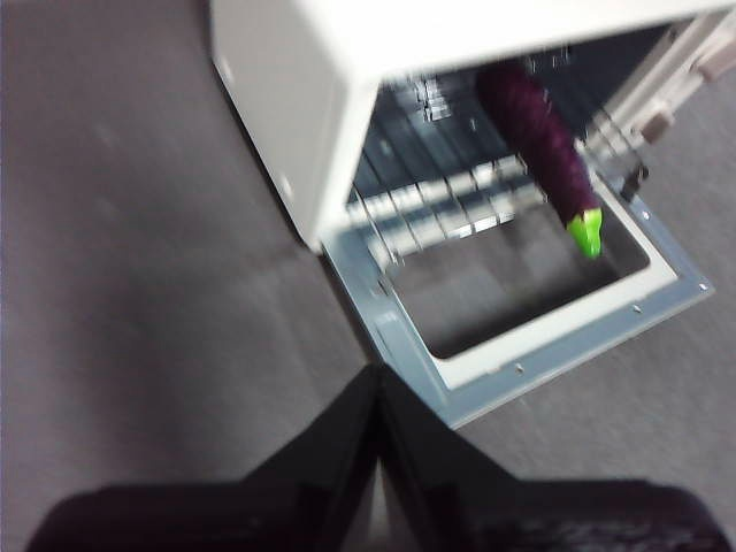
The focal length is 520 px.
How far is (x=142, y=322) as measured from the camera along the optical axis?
37.2cm

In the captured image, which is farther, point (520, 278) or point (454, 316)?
point (520, 278)

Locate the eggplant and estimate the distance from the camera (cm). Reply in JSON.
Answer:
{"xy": [541, 131], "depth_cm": 37.3}

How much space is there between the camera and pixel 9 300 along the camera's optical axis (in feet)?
1.182

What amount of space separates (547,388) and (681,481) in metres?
0.121

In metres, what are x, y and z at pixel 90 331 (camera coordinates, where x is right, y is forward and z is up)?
(-0.197, 0.362, -0.038)

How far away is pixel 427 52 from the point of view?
258mm

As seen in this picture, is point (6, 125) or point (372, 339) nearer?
point (372, 339)

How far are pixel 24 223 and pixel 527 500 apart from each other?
1.433 ft

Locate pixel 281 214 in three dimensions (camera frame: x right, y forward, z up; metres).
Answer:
(-0.080, 0.438, 0.052)

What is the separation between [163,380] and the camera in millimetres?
358

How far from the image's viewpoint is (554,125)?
37.2cm

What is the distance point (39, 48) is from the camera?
0.466 meters

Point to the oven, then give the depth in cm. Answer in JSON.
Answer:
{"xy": [289, 93], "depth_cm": 31.2}

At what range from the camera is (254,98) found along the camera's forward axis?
1.235 feet

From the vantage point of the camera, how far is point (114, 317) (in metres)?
0.370

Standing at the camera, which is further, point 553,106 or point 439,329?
point 439,329

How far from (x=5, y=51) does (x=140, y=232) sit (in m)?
0.226

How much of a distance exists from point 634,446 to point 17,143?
54.2cm
